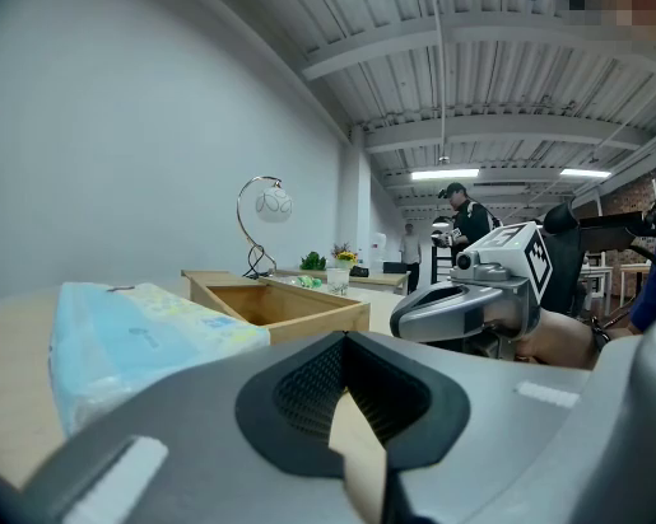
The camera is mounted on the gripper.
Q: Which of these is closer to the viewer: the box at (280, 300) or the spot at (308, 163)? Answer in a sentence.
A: Weighing the box at (280, 300) against the spot at (308, 163) for camera distance, the nearer is the box at (280, 300).
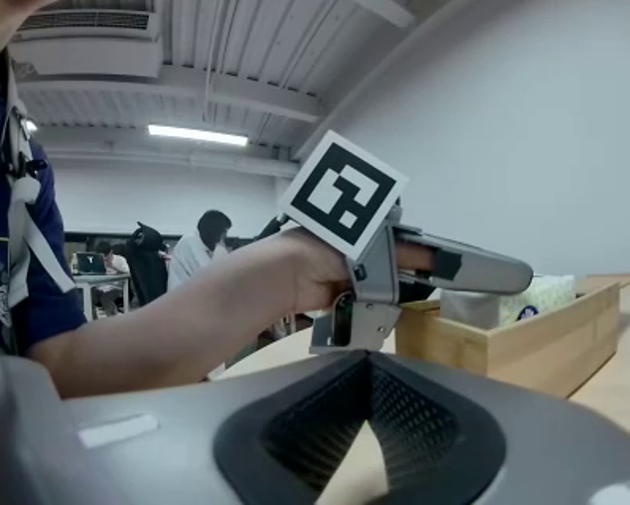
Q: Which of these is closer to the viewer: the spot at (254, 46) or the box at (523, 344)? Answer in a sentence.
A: Weighing the spot at (254, 46) against the box at (523, 344) for camera distance, the nearer is the box at (523, 344).
